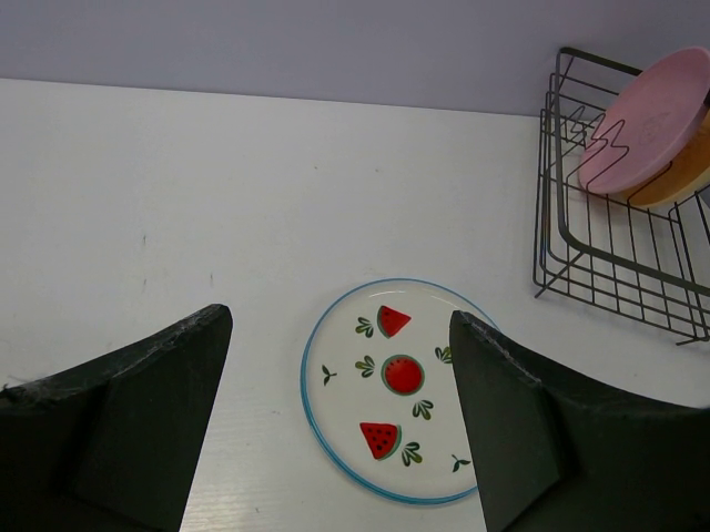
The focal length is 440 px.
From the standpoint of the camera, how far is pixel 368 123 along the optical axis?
631 mm

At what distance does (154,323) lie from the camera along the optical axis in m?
0.406

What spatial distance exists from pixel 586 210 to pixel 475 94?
245 mm

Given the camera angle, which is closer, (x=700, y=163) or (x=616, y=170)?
(x=700, y=163)

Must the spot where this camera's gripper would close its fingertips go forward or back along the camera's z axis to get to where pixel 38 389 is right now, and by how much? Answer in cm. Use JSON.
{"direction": "back", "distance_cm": 7.3}

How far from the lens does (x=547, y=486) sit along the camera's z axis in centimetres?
7.4

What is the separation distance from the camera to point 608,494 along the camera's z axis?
6.0 centimetres

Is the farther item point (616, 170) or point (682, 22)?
point (682, 22)

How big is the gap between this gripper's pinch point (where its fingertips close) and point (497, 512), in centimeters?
7.5

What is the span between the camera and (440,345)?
43.8 centimetres

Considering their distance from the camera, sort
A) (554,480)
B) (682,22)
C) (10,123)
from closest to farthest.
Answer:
(554,480) → (10,123) → (682,22)

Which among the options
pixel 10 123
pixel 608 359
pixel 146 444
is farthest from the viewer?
pixel 10 123

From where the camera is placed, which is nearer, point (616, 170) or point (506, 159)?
point (616, 170)

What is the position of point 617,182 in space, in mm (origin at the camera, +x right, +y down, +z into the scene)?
(335, -112, 551)

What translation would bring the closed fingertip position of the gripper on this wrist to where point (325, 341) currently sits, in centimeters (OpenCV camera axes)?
(-2.2, 5.2, 26.9)

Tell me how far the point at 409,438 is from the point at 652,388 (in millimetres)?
282

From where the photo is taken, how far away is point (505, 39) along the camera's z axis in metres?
0.605

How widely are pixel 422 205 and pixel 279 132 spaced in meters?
0.217

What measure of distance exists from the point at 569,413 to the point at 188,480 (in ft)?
0.324

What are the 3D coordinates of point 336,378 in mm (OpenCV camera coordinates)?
(-17, 99, 399)

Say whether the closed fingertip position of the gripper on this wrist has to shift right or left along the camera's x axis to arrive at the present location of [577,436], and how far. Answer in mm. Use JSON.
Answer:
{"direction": "right", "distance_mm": 39}

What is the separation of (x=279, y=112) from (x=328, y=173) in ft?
0.439

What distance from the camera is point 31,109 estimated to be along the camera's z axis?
536 mm

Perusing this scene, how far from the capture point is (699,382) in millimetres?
474

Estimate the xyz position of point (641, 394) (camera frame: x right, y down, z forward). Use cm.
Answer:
(30.2, 13.0, 45.4)

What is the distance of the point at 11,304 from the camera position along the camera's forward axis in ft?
1.289

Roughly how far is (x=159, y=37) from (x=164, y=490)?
1.962 feet
